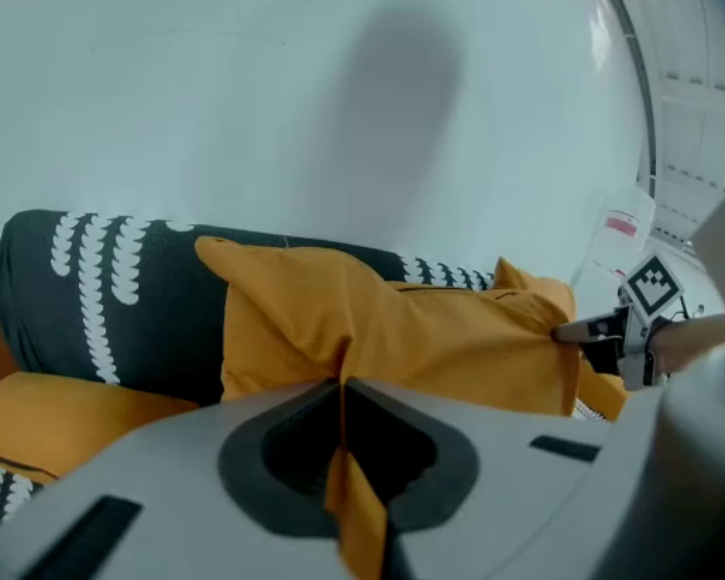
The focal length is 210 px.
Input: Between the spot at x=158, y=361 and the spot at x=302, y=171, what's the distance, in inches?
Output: roughly 13.2 inches
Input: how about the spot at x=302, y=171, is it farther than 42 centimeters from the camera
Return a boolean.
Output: false
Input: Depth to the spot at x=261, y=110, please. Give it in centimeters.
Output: roughly 19.8 centimeters
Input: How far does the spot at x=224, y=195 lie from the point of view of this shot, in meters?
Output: roughly 0.234 meters
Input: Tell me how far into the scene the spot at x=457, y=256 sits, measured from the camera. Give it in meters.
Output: roughly 0.452 meters
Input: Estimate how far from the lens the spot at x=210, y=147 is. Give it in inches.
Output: roughly 7.7 inches
